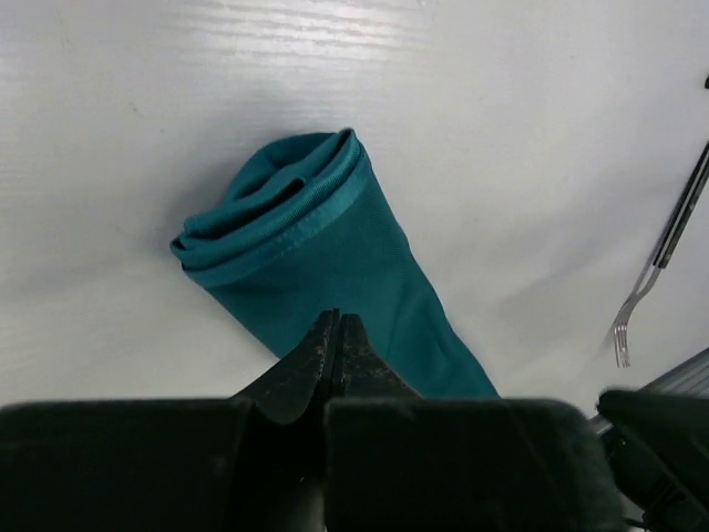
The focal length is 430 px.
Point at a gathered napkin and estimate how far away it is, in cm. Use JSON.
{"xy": [304, 238], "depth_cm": 16.0}
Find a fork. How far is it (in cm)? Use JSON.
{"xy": [663, 252], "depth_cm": 38.6}
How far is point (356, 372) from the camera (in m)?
0.090
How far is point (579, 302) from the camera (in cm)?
35.7
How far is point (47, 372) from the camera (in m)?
0.160
